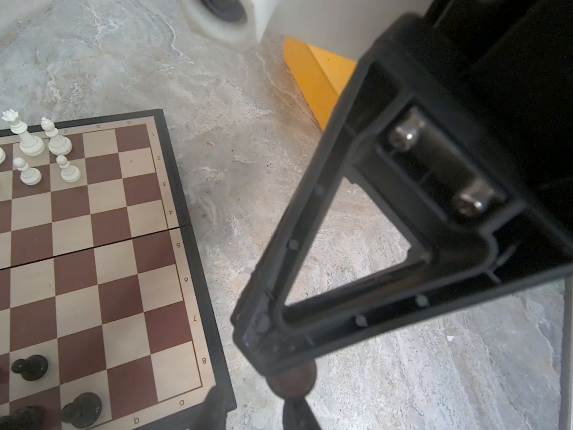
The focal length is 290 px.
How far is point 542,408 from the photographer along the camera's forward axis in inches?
10.65

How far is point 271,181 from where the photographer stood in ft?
1.047

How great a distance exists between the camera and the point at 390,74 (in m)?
0.074

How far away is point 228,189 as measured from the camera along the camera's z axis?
0.302m

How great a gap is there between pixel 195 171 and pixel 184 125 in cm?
6.4

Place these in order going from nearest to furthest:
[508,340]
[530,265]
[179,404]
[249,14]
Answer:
[530,265] < [249,14] < [179,404] < [508,340]

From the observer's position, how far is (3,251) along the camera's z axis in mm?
206

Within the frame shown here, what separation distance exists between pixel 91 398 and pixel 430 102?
241 mm

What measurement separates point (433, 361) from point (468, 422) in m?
0.048

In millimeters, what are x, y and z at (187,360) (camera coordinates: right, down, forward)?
(-76, 103, 204)

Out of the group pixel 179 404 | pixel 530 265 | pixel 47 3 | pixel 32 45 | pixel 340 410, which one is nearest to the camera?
pixel 530 265

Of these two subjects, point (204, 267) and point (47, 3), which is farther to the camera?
point (47, 3)

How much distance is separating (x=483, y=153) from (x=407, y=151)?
0.64 inches

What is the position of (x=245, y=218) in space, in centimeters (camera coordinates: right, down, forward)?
(-4.4, 0.4, 29.0)

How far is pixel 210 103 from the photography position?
0.355m

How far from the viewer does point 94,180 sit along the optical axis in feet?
0.833

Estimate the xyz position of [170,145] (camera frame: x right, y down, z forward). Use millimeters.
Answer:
(-125, -69, 295)

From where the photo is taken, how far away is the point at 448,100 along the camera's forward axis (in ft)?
0.236

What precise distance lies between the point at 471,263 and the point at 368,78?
49mm

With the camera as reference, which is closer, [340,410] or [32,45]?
[340,410]

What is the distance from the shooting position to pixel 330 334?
0.265ft

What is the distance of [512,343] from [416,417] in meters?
0.126

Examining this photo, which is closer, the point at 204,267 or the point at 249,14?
the point at 249,14
